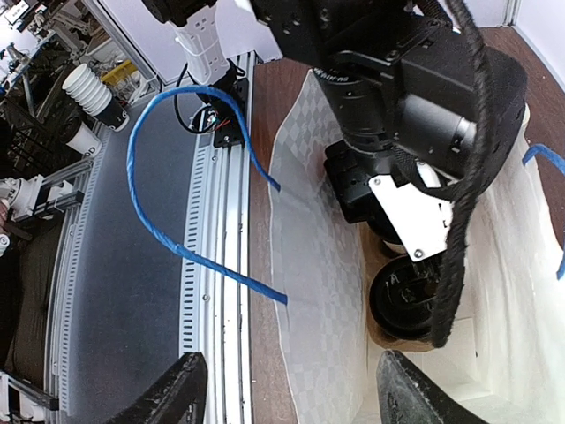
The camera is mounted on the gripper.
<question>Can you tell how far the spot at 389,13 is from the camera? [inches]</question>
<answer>5.3 inches from the camera.</answer>
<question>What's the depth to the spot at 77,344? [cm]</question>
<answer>Roughly 50.2 centimeters from the viewpoint.</answer>
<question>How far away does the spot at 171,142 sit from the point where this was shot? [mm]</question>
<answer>The spot at 171,142 sits about 651 millimeters away.</answer>
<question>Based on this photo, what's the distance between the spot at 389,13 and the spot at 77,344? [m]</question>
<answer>Somewhere around 0.756 meters.</answer>
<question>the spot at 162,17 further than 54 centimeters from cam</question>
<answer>No</answer>
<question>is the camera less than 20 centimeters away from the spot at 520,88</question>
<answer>Yes</answer>
